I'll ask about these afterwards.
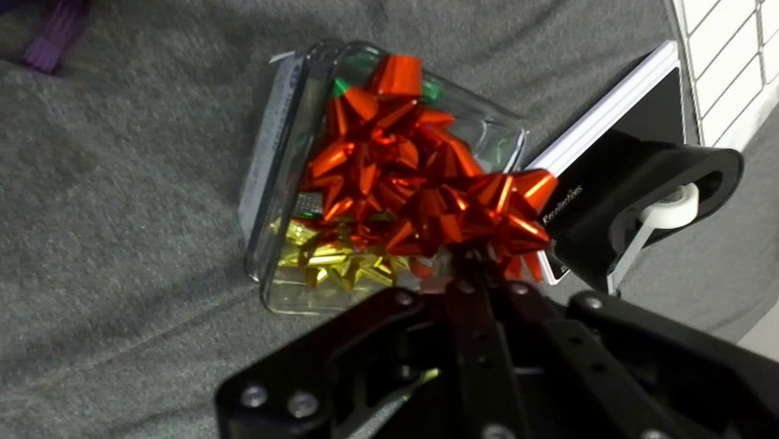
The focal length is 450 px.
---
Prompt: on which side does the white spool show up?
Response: Right.

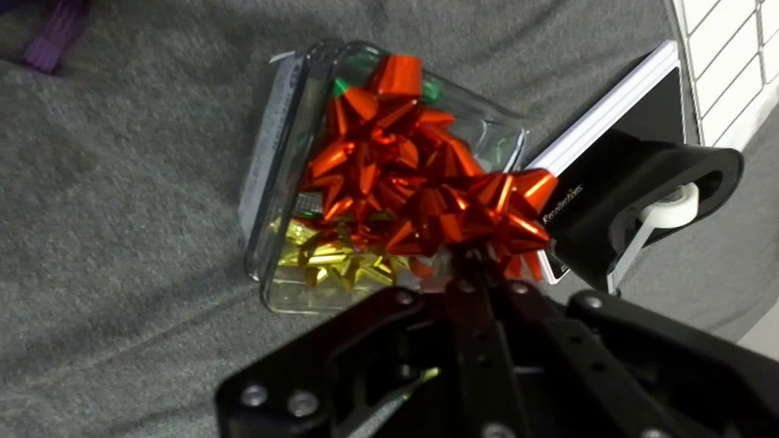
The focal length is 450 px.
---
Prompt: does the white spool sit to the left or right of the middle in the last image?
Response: Right.

